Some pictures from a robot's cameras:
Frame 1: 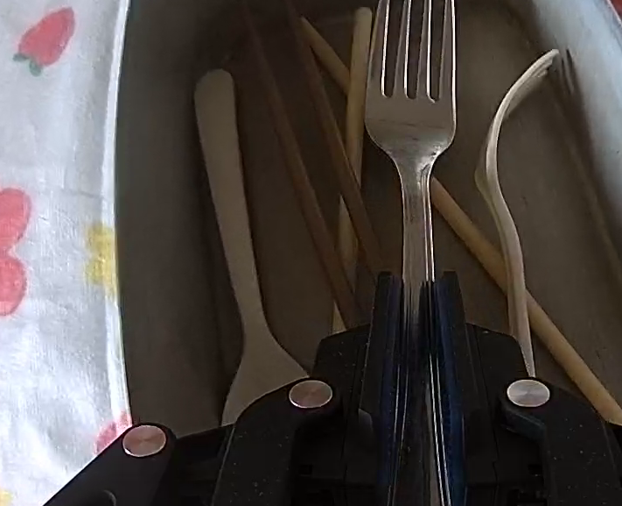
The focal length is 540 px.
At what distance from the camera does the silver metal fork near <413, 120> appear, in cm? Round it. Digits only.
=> 14
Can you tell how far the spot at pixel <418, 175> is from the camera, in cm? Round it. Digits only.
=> 14
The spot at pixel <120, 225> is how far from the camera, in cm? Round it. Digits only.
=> 11
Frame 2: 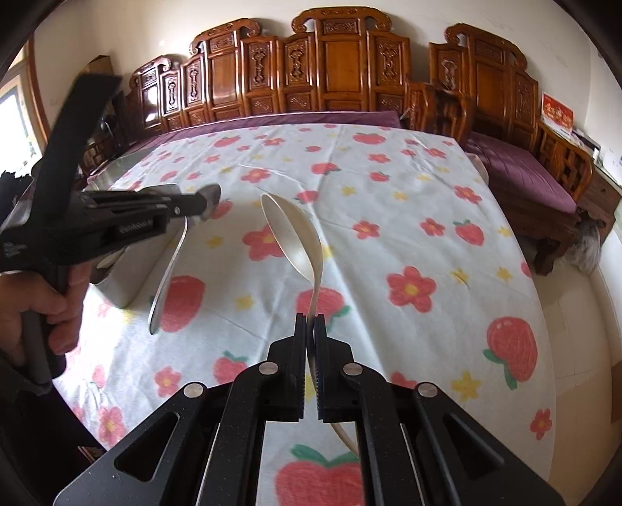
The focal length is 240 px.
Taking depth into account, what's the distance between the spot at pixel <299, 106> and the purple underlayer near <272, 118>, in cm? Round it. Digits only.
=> 19
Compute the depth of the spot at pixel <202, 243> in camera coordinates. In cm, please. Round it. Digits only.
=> 30
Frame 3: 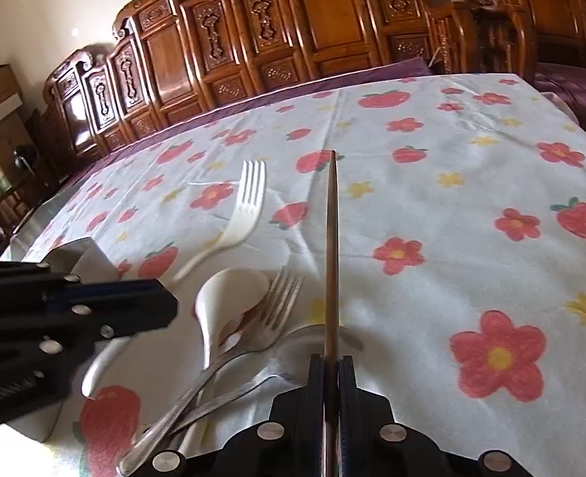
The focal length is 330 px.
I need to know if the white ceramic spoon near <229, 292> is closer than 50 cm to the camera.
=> Yes
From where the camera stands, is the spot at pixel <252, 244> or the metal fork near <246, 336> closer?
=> metal fork near <246, 336>
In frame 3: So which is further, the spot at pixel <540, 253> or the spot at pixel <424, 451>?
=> spot at pixel <540, 253>
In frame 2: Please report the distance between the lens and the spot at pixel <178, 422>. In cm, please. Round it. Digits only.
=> 5
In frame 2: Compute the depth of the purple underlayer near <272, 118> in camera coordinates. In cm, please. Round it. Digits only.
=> 103
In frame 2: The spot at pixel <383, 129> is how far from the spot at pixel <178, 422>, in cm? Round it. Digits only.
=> 67
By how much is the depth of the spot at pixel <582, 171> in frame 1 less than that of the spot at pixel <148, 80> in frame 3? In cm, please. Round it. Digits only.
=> 115
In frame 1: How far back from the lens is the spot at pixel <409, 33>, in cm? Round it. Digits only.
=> 15
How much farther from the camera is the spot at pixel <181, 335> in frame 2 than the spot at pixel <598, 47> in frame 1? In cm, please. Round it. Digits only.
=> 10
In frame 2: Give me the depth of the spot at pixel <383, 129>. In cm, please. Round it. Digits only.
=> 54
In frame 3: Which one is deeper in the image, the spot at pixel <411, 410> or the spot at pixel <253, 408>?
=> spot at pixel <253, 408>
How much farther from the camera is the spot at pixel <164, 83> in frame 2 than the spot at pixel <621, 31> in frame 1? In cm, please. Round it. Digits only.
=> 99
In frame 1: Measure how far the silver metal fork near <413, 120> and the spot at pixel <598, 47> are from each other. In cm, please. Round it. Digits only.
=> 5
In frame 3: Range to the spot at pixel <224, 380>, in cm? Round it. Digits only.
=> 19
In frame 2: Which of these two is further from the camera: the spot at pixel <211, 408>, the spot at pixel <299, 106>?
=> spot at pixel <299, 106>
